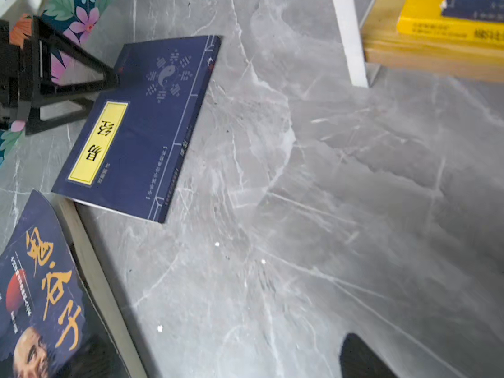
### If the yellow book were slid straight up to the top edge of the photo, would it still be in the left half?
no

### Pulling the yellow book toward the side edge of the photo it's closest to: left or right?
right

